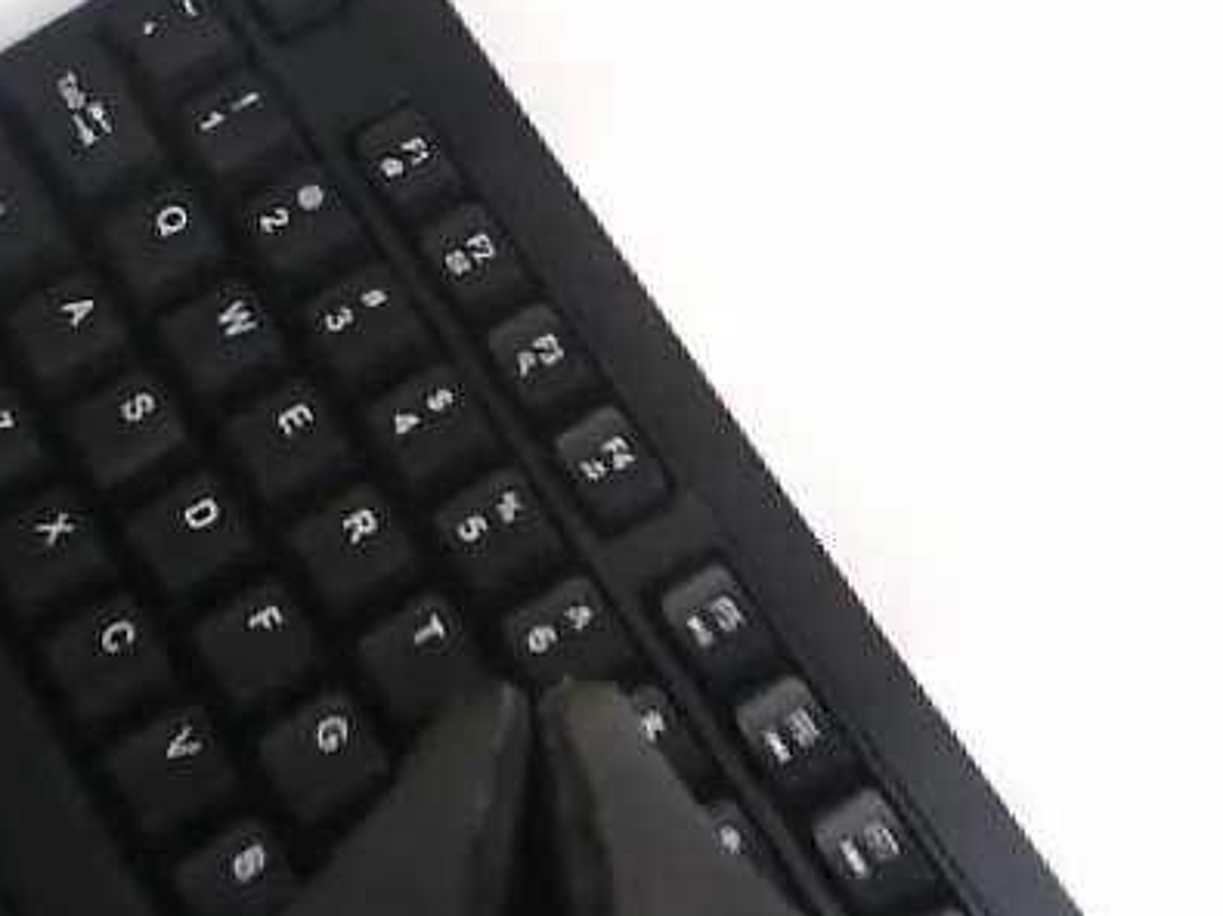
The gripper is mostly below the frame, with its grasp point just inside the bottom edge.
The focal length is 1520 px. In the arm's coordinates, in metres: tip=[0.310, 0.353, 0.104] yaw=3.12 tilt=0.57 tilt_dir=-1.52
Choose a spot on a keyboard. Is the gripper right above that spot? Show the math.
Keyboard: at (143, 444)
Going straight down, the gripper lands at: (539, 828)
Gap right in the image ≈ -0.058 m
Gap up in the image ≈ 0.054 m
Image right, in the arm's axes = (cos(yaw), sin(yaw)) = (cos(3.12), sin(3.12)) = (-1.000, 0.022)
Image up, in the arm's axes = (-sin(yaw), cos(yaw)) = (-0.022, -1.000)
Move = gap right · image right + gap up · image up = -0.058 · (-1.000, 0.022) + 0.054 · (-0.022, -1.000) = (0.057, -0.055) m
Target = tip + move = (0.310, 0.353) + (0.057, -0.055) = (0.367, 0.298) m
Length of the move = √(0.057² + (-0.055)²) = 0.079 m
Lined up (within 0.02 m)? 0.079 ≥ 0.02, so no
